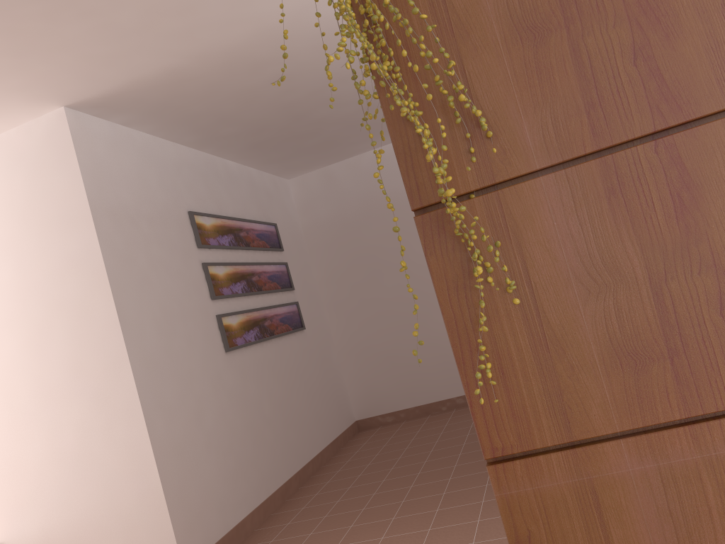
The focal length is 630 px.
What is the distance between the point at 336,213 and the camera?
5.97 meters

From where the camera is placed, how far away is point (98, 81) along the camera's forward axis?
305 centimetres

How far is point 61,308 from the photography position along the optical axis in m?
3.23

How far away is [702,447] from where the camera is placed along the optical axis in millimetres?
879

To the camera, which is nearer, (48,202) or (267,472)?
(48,202)

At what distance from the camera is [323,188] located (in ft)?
19.7

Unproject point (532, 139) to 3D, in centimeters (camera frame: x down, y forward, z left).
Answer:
(-20, 93, -25)

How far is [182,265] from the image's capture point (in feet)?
12.6

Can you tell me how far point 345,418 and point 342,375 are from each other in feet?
1.38

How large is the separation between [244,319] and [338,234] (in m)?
1.82

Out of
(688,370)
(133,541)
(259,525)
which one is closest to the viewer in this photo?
(688,370)

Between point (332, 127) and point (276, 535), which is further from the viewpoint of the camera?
point (332, 127)

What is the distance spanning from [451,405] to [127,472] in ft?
10.6

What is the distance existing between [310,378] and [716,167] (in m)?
4.55

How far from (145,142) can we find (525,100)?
3353 mm

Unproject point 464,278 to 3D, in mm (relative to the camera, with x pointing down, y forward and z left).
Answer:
(9, 964, -156)

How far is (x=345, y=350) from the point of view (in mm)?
5967

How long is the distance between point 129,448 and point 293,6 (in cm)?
227

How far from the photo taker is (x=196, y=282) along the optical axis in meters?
3.94

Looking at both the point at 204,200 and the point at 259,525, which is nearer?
the point at 259,525

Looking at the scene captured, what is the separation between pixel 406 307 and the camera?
19.0ft

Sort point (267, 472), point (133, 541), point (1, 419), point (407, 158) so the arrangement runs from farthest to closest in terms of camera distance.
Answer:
point (267, 472), point (1, 419), point (133, 541), point (407, 158)

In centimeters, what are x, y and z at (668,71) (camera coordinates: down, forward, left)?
(-28, 88, -43)
